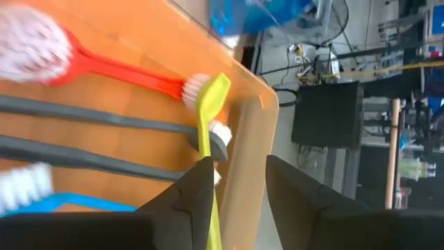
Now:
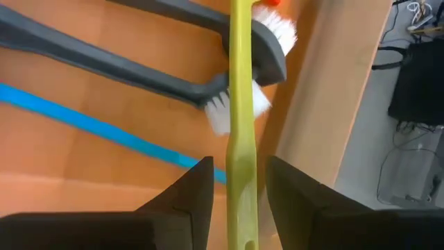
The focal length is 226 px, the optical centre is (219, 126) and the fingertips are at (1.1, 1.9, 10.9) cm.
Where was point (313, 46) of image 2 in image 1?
[239, 135]
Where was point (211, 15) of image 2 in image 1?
[186, 130]
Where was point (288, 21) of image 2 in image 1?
[226, 127]
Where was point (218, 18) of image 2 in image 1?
[190, 130]
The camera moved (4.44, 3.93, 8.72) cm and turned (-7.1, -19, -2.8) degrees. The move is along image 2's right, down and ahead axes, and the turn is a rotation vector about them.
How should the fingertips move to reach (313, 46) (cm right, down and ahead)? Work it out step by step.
Match in image 1: (239, 135)
Lens distortion: small
Corrected for the turn = (239, 135) rotated by (7.1, 19, 2.8) degrees = (320, 109)
Shift in y = 109 − 46 = 63 px
Pixels from centre = 109 − 126 = -17 px
Depth = (focal length × move down − pixels from centre × move ahead) / shift = (226 × 3.93 − (-17) × 8.72) / 63 = (888.18 − (-148.24)) / 63 = 1036.42 / 63 = 16.5 cm
Right of the camera = (x − centre x) × depth / focal length = (313 − 219) × 16.5 / 226 = 6.9 cm
Down from the camera = (y − centre y) × depth / focal length = (46 − 126) × 16.5 / 226 = -5.8 cm
Offset = (right, down, depth) − fingertips = (6.9, -5.8, 16.5) − (1.1, 1.9, 10.9) = (5.8, -7.7, 5.6) cm
If I closed now, would that point be between the fingertips? no
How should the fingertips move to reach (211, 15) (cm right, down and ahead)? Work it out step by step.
Match in image 1: (186, 130)
Lens distortion: small
Corrected for the turn = (186, 130) rotated by (7.1, 19, 2.8) degrees = (262, 102)
Shift in y = 102 − 15 = 87 px
Pixels from centre = 102 − 126 = -24 px
Depth = (focal length × move down − pixels from centre × move ahead) / shift = (226 × 3.93 − (-24) × 8.72) / 87 = (888.18 − (-209.28)) / 87 = 1097.46 / 87 = 12.6 cm
Right of the camera = (x − centre x) × depth / focal length = (211 − 219) × 12.6 / 226 = -0.4 cm
Down from the camera = (y − centre y) × depth / focal length = (15 − 126) × 12.6 / 226 = -6.2 cm
Offset = (right, down, depth) − fingertips = (-0.4, -6.2, 12.6) − (1.1, 1.9, 10.9) = (-1.5, -8.1, 1.7) cm
If I closed now, would that point be between the fingertips? no
